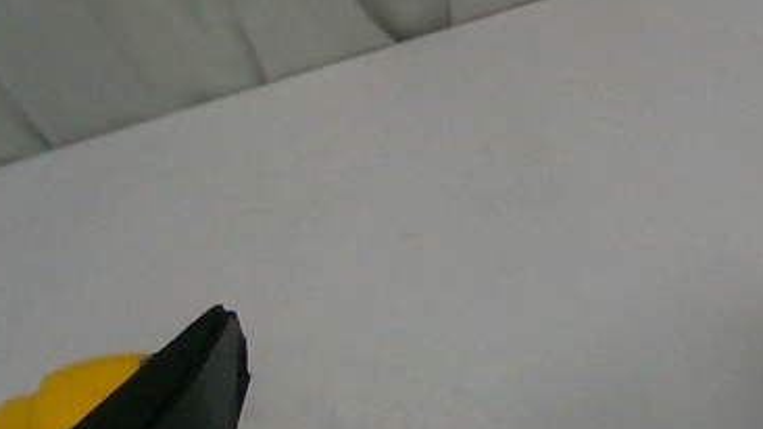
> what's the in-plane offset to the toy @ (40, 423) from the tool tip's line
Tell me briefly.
About 183 mm left and 200 mm down.
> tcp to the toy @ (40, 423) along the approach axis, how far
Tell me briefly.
That'd be 150 mm.
